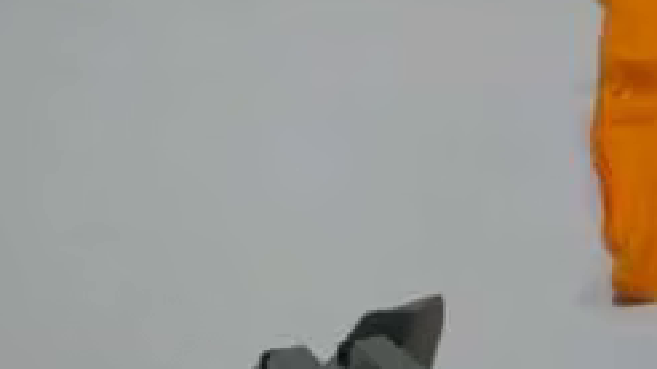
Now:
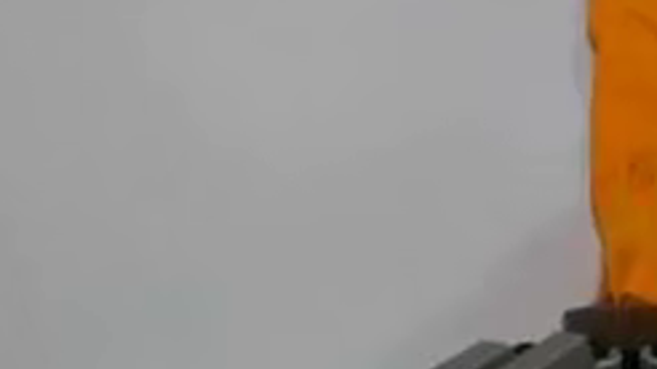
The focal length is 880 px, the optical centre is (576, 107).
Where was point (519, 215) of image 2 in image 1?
[514, 123]
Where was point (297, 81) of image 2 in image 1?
[344, 57]
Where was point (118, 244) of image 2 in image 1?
[231, 154]
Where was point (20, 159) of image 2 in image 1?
[153, 112]
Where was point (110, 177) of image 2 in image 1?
[219, 119]
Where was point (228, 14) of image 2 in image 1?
[287, 21]
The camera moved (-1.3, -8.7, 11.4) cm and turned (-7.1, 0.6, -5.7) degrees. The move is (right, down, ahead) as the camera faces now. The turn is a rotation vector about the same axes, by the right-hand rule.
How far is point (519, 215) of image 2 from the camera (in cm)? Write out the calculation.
Match in image 1: (514, 123)
Lens distortion: small
Without the rotation = (514, 123) rotated by (7.1, -0.6, 5.7) degrees = (509, 7)
Shift in y = 7 - 215 = -208 px
Pixels from centre = 7 - 107 = -100 px
Depth = (focal length × move down - pixels from centre × move ahead) / shift = (880 × (-8.7) - (-100) × 11.4) / (-208) = (-7656 - (-1140)) / (-208) = -6516 / (-208) = 31.3 cm
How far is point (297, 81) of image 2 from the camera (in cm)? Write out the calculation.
Match in image 1: (344, 57)
Lens distortion: small
Without the rotation = (344, 57) rotated by (7.1, -0.6, 5.7) degrees = (342, -78)
Shift in y = -78 - 81 = -159 px
Pixels from centre = -78 - 107 = -185 px
Depth = (focal length × move down - pixels from centre × move ahead) / shift = (880 × (-8.7) - (-185) × 11.4) / (-159) = (-7656 - (-2109)) / (-159) = -5547 / (-159) = 34.9 cm
